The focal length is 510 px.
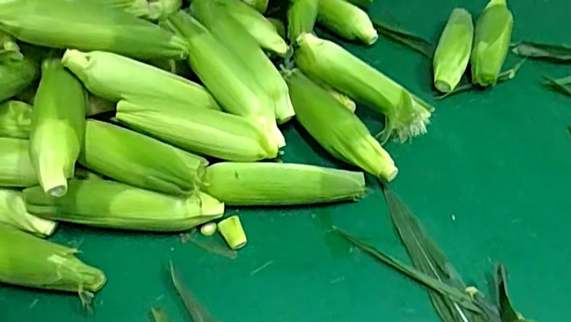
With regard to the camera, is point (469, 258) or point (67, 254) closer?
point (67, 254)

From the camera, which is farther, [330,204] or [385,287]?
[330,204]

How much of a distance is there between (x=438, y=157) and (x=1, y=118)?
1.883 feet

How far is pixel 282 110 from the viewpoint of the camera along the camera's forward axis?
717 mm

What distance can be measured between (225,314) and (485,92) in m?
0.562

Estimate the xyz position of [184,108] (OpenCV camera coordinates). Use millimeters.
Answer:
(-122, -63, 611)

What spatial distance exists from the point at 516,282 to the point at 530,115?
32.5 centimetres

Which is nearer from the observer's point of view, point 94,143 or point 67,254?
point 67,254

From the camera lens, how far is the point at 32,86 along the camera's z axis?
2.065ft

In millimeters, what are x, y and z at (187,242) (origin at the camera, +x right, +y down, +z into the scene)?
(-118, 98, 613)

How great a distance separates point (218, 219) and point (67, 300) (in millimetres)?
188

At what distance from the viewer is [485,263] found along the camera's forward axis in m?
0.600

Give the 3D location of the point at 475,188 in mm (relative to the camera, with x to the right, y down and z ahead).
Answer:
(257, 38, 686)

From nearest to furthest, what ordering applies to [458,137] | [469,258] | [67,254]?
[67,254] < [469,258] < [458,137]

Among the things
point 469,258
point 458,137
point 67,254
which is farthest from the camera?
point 458,137

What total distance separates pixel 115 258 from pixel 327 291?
249mm

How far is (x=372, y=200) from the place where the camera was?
66.5 cm

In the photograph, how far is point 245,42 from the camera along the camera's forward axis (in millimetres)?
752

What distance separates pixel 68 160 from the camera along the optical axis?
1.824 feet

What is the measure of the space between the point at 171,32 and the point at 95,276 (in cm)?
31.6

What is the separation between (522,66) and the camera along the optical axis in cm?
87.7

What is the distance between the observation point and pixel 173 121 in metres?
0.607

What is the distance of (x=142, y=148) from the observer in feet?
1.912
